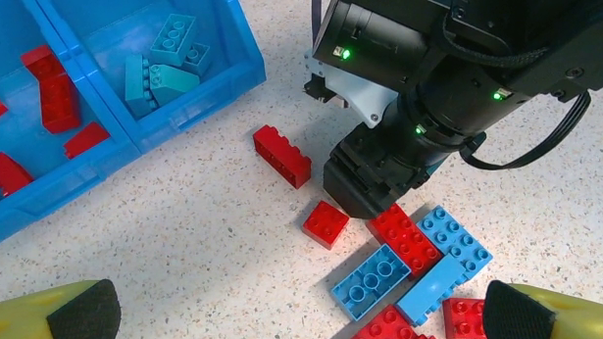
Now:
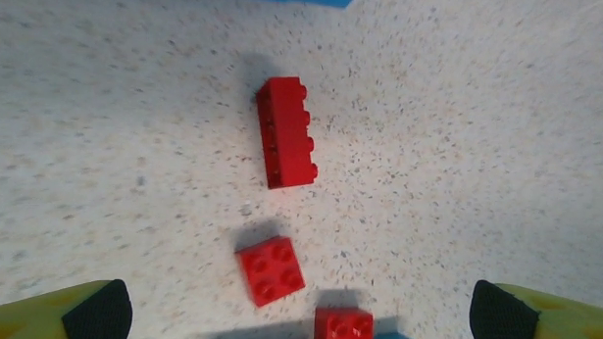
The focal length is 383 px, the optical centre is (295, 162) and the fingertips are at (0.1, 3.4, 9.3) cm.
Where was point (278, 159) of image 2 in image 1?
[286, 168]
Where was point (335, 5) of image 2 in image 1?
[261, 81]
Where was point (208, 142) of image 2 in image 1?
[249, 189]
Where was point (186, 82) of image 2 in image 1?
[219, 171]
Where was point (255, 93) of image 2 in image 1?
[255, 150]
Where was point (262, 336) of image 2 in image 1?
[351, 264]
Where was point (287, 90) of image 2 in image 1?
[266, 134]
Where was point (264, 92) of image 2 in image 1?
[257, 145]
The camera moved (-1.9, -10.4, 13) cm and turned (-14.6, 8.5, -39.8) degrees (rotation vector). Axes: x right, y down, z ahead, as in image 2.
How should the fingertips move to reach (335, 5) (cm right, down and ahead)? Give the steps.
Same point in image 1: (261, 81)
Lens distortion: small
Without the rotation = (261, 81) rotated by (14.6, -8.5, 39.8) degrees = (303, -47)
Parallax in y = -47 - 5 = -52 px
Pixels from centre = -47 - 162 = -209 px
Depth = (focal length × move down - pixels from centre × move ahead) / parallax = (383 × (-10.4) - (-209) × 13) / (-52) = (-3983.2 - (-2717)) / (-52) = -1266.2 / (-52) = 24.4 cm
Right of the camera = (x - centre x) × depth / focal length = (335 - 295) × 24.4 / 383 = 2.5 cm
Down from the camera = (y - centre y) × depth / focal length = (5 - 162) × 24.4 / 383 = -10.0 cm
Offset = (right, down, depth) - fingertips = (2.5, -10.0, 24.4) - (0.1, 3.4, 9.3) = (2.4, -13.4, 15.1) cm
Between the fingers? no
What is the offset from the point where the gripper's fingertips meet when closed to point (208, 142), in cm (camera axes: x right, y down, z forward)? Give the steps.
Same point in image 1: (249, 189)
Lens distortion: small
Without the rotation = (249, 189) rotated by (14.6, -8.5, 39.8) degrees = (219, 40)
Parallax in y = 40 - 142 = -102 px
Pixels from centre = 40 - 162 = -122 px
Depth = (focal length × move down - pixels from centre × move ahead) / parallax = (383 × (-10.4) - (-122) × 13) / (-102) = (-3983.2 - (-1586)) / (-102) = -2397.2 / (-102) = 23.5 cm
Right of the camera = (x - centre x) × depth / focal length = (208 - 295) × 23.5 / 383 = -5.3 cm
Down from the camera = (y - centre y) × depth / focal length = (142 - 162) × 23.5 / 383 = -1.2 cm
Offset = (right, down, depth) - fingertips = (-5.3, -1.2, 23.5) - (0.1, 3.4, 9.3) = (-5.4, -4.6, 14.2) cm
Between the fingers? no
